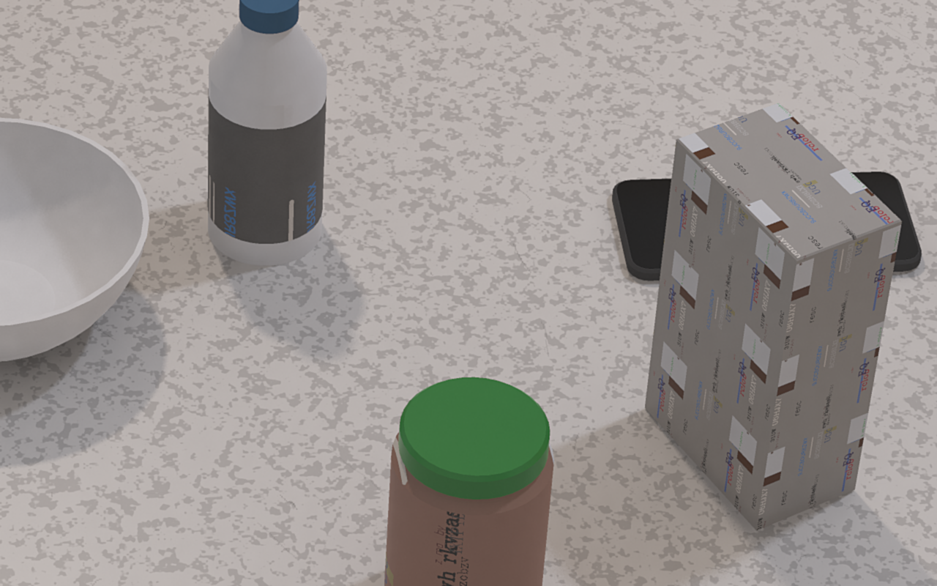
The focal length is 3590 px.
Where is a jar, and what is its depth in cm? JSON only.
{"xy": [469, 488], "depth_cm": 159.9}
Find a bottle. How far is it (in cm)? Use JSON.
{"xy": [266, 137], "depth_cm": 181.2}
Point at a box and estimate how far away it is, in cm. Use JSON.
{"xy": [769, 313], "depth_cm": 166.3}
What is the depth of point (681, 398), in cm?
176.6
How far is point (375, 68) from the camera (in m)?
1.999
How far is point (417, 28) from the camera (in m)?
2.028
